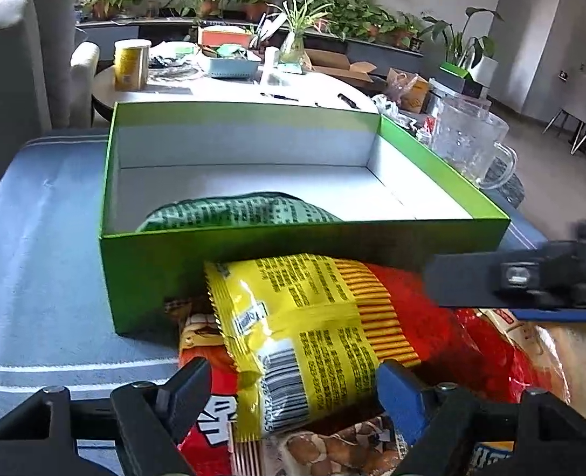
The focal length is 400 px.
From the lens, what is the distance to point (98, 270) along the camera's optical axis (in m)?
0.245

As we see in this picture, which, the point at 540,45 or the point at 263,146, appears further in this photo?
the point at 540,45

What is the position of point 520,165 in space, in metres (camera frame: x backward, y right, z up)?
(-2.507, 1.597, 0.542)

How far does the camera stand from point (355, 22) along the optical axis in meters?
2.404

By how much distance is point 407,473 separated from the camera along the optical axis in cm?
6.0

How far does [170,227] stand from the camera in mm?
200

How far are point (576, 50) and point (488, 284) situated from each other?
5023 millimetres

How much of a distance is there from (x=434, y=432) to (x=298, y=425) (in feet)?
0.261

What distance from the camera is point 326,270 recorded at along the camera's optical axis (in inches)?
7.34

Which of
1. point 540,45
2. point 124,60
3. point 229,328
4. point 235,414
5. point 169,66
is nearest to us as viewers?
point 235,414

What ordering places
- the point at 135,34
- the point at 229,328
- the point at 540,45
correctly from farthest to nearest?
the point at 540,45, the point at 135,34, the point at 229,328

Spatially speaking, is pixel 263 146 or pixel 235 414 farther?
pixel 263 146

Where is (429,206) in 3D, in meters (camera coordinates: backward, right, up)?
(-0.353, 0.123, 0.030)

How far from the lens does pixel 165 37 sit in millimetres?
2034

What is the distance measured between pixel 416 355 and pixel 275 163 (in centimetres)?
28.6

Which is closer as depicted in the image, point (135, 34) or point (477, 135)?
point (477, 135)

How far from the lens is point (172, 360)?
203mm

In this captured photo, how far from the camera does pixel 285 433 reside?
0.141 metres

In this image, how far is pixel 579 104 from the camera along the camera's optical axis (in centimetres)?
328.7

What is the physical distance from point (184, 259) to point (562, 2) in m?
4.616

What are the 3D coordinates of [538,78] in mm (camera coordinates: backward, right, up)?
(-3489, 2589, 1753)

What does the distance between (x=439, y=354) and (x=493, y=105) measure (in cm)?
438.0

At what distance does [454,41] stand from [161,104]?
3.088 metres
